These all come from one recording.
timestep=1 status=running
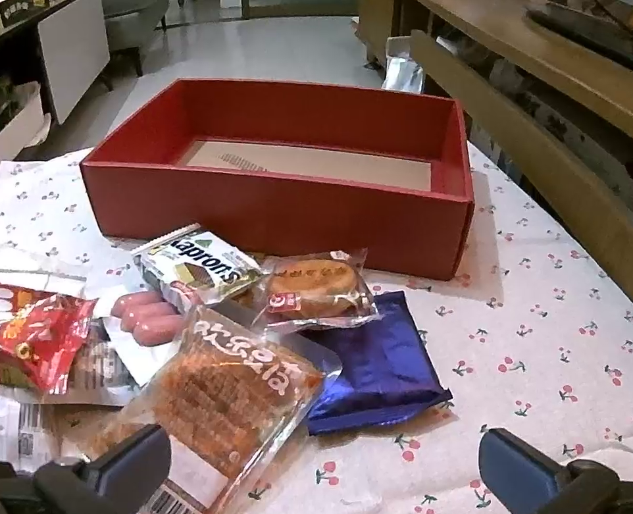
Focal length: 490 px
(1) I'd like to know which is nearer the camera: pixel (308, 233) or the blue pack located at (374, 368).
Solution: the blue pack located at (374, 368)
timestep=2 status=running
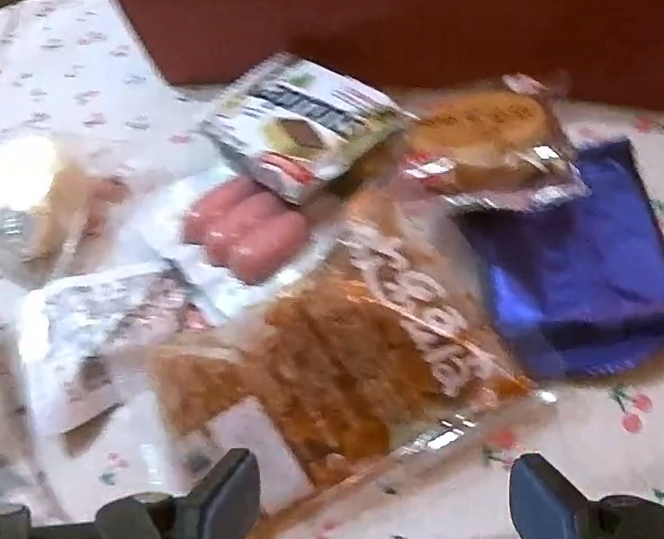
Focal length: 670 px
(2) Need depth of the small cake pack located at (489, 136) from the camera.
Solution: 23.6 centimetres
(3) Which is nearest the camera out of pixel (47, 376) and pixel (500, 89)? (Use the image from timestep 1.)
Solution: pixel (47, 376)
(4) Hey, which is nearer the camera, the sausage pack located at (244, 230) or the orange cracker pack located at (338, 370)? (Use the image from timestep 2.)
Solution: the orange cracker pack
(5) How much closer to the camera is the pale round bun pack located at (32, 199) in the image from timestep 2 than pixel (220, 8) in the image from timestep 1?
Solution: 241.0 centimetres
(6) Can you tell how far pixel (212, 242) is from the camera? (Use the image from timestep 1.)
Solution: 33.7 centimetres
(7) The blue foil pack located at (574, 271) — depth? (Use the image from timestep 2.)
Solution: 21.6 centimetres
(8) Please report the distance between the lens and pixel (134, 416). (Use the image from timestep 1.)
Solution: 21.9 centimetres
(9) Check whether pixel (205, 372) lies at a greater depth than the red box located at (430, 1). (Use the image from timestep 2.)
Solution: no
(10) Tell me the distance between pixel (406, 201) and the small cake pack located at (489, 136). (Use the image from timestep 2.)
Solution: 3.9 centimetres
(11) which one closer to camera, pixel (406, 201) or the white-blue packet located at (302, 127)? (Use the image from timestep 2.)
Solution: pixel (406, 201)
